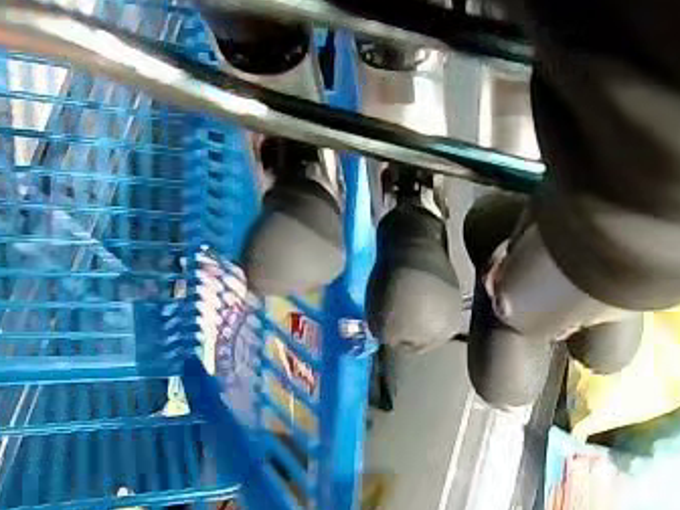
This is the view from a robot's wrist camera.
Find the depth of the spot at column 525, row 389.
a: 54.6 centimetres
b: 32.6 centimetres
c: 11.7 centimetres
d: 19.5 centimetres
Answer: c
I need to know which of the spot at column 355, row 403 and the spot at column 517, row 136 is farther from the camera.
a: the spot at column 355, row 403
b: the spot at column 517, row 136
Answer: a
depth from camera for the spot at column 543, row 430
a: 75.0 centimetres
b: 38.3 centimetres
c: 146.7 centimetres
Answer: b
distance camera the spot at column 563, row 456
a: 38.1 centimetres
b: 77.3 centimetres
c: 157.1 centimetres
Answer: a
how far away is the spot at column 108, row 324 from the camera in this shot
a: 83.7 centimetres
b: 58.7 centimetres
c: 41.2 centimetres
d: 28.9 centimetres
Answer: c
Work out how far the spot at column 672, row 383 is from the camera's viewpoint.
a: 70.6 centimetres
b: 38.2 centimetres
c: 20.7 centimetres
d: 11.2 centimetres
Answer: b
